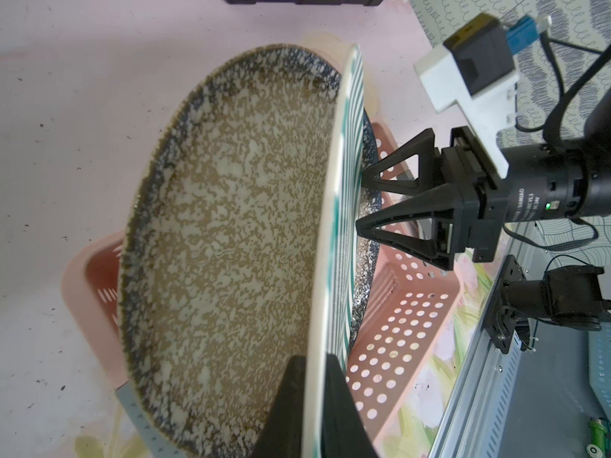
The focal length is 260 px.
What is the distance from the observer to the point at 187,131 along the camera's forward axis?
0.131 meters

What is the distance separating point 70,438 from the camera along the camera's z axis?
0.579 ft

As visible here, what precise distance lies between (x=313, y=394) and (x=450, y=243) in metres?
0.169

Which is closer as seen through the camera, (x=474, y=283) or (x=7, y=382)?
(x=7, y=382)

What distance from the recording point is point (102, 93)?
0.226 m

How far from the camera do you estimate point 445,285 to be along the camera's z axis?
30.1cm

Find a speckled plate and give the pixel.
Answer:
(220, 222)

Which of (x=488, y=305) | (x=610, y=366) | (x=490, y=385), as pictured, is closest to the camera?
(x=490, y=385)

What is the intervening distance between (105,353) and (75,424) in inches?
3.88

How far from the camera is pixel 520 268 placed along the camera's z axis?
532 mm

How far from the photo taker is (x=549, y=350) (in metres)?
0.532

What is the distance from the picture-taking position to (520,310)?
0.453 metres

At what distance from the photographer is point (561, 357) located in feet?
1.810

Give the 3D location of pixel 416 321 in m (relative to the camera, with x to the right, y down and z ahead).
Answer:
(0.123, 0.095, 0.284)

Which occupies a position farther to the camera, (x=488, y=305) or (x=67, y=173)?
(x=488, y=305)

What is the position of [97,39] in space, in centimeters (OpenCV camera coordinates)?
(-18.5, -15.8, 23.2)

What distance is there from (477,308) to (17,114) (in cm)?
60.6

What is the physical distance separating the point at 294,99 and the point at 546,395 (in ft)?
2.238
